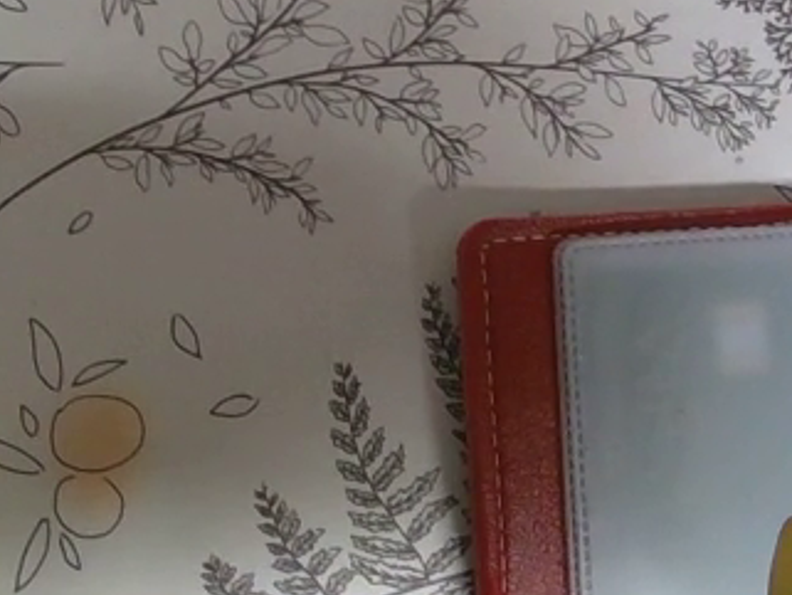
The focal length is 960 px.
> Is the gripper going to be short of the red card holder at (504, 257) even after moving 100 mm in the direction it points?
no
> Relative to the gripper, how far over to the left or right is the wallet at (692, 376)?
right 5 cm
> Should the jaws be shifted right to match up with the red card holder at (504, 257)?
yes
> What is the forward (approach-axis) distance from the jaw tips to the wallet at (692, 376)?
about 5 cm
